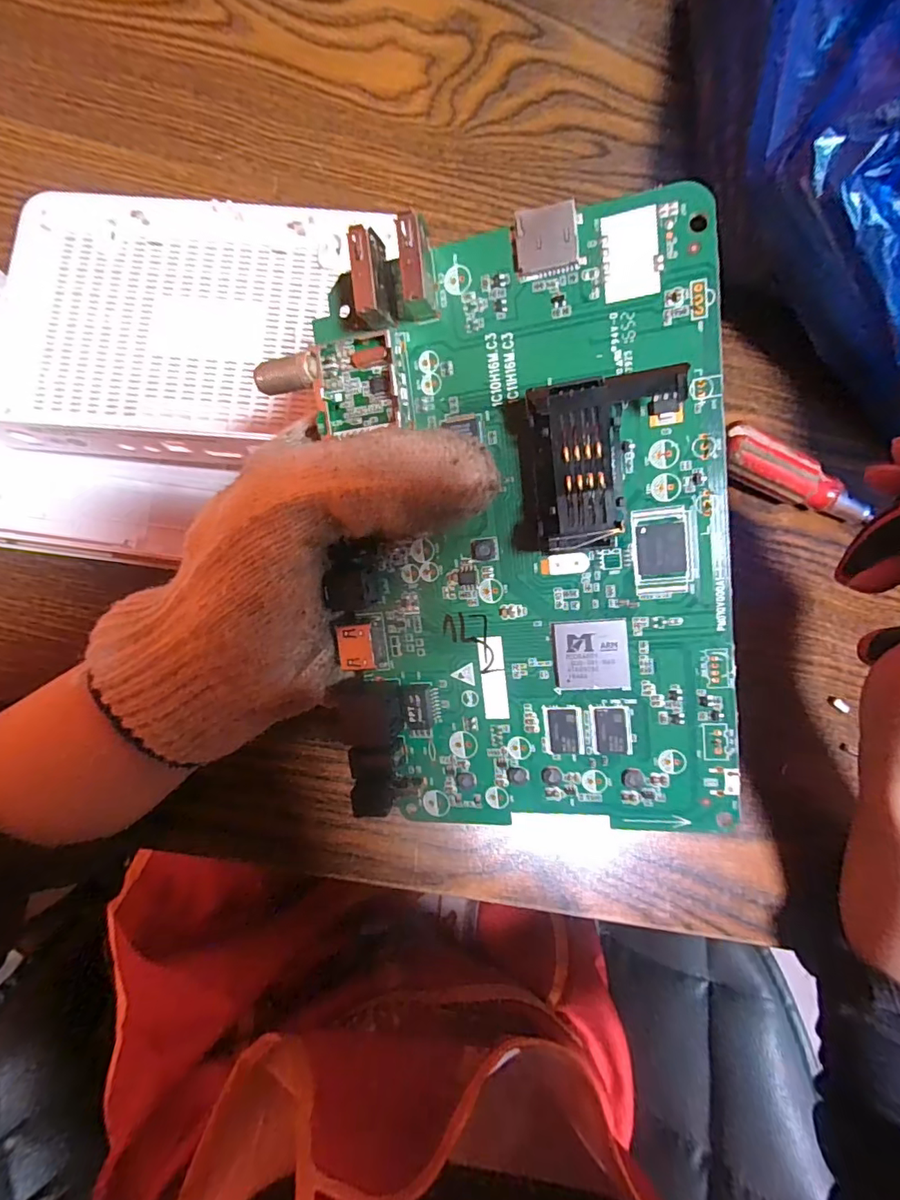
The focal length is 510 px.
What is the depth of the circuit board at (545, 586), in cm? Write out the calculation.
Edge pixels: (504, 227), (504, 825)
Physical size ≈ 16.1 cm
Size in the image = 825 − 227 = 598 px
Distance = focal length × physical size / size in the image = 510 × 16.1 / 598 = 13.7 cm
